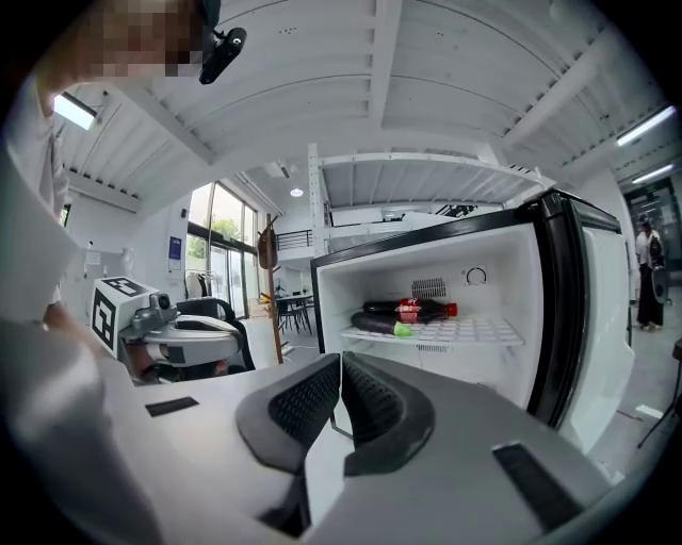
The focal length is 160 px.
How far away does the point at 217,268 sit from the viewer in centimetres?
393.3

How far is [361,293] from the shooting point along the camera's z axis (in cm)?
44.8

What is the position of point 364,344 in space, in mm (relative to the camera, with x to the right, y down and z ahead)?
(70, 208, 441)

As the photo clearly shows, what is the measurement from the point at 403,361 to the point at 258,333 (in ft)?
13.087

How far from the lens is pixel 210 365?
0.128 meters

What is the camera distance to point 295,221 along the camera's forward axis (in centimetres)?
653.2

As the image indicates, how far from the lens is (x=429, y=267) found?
0.382 metres

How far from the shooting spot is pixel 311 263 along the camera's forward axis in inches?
14.48

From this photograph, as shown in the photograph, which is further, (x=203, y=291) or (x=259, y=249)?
(x=203, y=291)

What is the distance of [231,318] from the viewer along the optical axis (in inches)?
31.70

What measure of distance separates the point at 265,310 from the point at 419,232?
18.553ft

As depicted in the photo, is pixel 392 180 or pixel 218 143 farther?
pixel 218 143

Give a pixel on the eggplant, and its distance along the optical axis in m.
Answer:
(377, 323), 0.325 m

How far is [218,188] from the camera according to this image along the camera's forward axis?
3.860m

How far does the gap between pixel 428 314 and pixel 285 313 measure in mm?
3345

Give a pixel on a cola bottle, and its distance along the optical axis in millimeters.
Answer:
[423, 310], 330 millimeters

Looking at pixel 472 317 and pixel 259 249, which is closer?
pixel 472 317

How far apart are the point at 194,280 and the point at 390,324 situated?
13.134 ft

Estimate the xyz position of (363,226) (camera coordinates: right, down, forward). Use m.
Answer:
(0.107, -0.214, 0.726)
